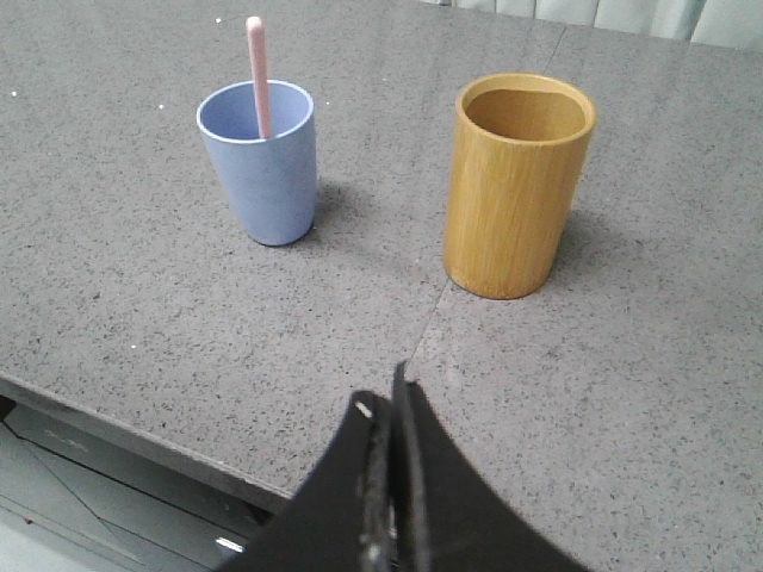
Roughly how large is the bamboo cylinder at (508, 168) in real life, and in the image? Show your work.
Actual span ~ 14.7 cm
Endpoints: (472, 290), (536, 75)
Span in pixels = sqrt((536 - 472)**2 + (290 - 75)**2) = 224 px
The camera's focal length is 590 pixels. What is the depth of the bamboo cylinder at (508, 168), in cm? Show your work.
Distance = focal length * actual span / span in pixels = 590 * 14.7 / 224 = 38.7 cm
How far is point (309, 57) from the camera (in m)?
0.67
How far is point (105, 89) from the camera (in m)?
0.63
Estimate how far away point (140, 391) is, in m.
0.37
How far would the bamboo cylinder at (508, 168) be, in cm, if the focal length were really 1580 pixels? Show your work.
Distance = focal length * actual span / span in pixels = 1580 * 14.7 / 224 = 103.7 cm
